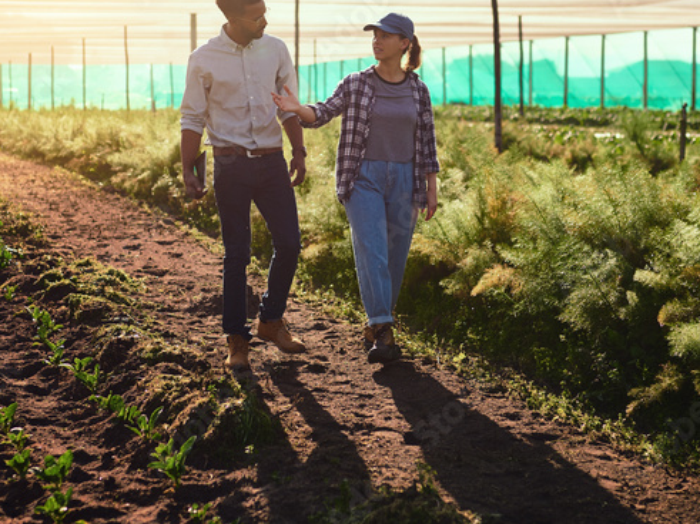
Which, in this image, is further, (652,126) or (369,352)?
(652,126)

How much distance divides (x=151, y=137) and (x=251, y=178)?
10.4 meters

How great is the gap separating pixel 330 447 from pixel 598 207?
265 cm

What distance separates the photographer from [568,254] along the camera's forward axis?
18.1 ft

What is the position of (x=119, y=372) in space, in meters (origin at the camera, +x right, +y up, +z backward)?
(-1.37, -0.65, -4.92)

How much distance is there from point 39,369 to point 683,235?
3.95 meters

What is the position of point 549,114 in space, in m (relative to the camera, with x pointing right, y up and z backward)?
(7.31, 5.46, -31.06)

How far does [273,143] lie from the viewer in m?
4.60

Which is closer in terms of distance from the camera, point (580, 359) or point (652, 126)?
point (580, 359)

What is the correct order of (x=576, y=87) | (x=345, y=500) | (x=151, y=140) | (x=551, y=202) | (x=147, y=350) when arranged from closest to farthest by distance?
(x=345, y=500)
(x=147, y=350)
(x=551, y=202)
(x=151, y=140)
(x=576, y=87)

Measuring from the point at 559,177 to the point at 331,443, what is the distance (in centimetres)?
350

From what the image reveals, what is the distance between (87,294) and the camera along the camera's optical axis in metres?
6.39

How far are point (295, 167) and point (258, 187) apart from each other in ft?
0.93

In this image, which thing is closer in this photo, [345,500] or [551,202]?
[345,500]

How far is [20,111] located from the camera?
30052 mm

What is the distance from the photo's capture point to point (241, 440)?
401 cm

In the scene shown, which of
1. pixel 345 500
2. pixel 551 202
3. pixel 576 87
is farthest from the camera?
pixel 576 87

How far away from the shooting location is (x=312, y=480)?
365cm

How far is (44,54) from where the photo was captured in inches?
1465

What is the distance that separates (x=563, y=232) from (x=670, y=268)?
85 centimetres

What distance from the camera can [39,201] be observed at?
38.8ft

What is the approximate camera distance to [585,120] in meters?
27.5

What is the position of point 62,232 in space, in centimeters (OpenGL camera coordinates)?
(-328, 33, -935)
